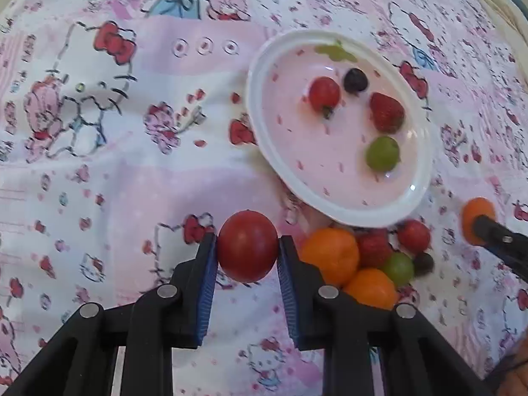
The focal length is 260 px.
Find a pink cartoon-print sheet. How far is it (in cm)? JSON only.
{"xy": [95, 142], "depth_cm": 17.0}
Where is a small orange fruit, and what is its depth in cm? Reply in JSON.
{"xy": [330, 249], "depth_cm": 16.7}
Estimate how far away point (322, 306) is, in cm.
7.2
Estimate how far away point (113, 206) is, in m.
0.155
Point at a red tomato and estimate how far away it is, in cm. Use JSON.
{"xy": [248, 238], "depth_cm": 10.9}
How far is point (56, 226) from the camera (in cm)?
13.9
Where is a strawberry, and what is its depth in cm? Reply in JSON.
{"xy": [387, 110], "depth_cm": 22.4}
